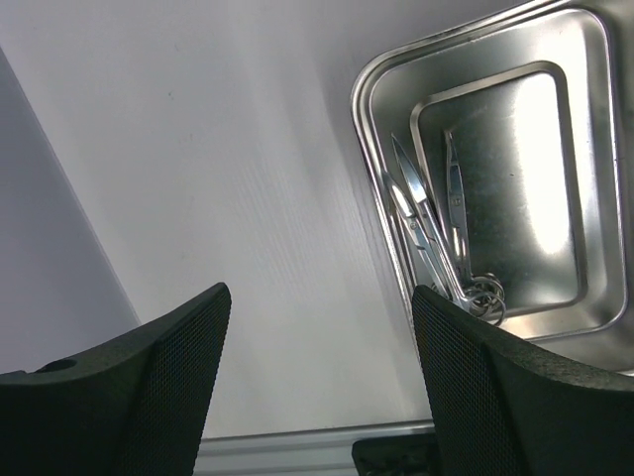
The estimated distance from the scissors at (426,228) to the tray at (525,188) is 70 millimetres.
From where the picture was taken, the scissors at (426,228) is about 278 millimetres away.
The surface at (157,312) has a depth from the camera of 353 millimetres.
Along the camera's viewing axis, the tray at (525,188) is 258 millimetres out.
Taking the surface at (138,357) as the reference, the surface at (12,191) is farther away by 238 millimetres.
The range from the camera to the surface at (395,206) is 276 millimetres.
